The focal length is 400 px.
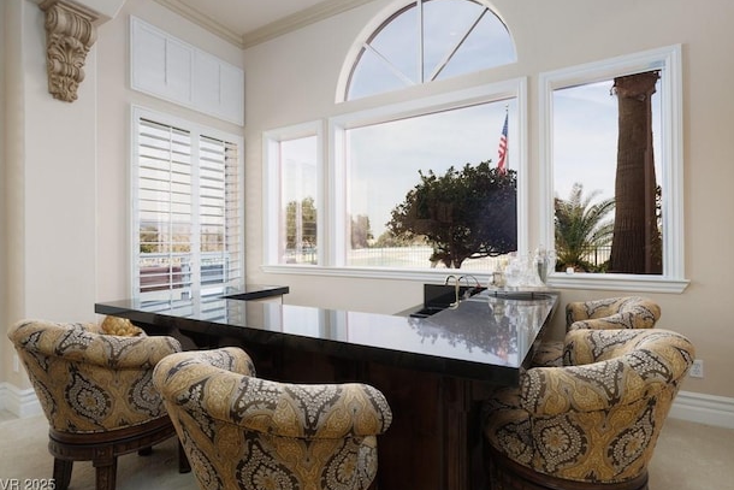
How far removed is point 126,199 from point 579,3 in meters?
4.28

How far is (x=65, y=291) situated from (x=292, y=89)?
3031 millimetres

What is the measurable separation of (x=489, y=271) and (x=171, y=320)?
2.68 metres

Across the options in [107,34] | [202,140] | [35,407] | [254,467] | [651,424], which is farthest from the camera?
[202,140]

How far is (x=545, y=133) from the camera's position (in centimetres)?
321

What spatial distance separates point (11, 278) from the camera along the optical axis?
2976mm

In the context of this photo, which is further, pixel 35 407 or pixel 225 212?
pixel 225 212

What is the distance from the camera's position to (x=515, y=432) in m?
1.40

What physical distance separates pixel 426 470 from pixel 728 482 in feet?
5.62

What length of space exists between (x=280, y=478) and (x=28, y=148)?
319 cm

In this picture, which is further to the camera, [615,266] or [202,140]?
[202,140]

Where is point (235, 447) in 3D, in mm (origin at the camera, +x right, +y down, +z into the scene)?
(-337, 518, 1022)

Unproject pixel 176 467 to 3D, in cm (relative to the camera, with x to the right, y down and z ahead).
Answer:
(-101, 118, 213)

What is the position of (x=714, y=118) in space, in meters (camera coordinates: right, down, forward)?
(2.37, -0.86, 2.66)

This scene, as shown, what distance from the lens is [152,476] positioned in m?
2.05

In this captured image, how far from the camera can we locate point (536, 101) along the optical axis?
3.26m

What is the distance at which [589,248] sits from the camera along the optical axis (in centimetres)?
319

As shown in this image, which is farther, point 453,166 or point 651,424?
point 453,166

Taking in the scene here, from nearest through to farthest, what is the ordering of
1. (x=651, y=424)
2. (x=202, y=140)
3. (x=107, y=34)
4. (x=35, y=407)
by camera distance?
(x=651, y=424)
(x=35, y=407)
(x=107, y=34)
(x=202, y=140)

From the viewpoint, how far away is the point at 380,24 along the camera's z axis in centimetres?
419

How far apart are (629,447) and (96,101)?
4359mm

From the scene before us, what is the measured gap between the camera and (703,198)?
269cm

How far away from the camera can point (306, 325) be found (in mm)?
1673
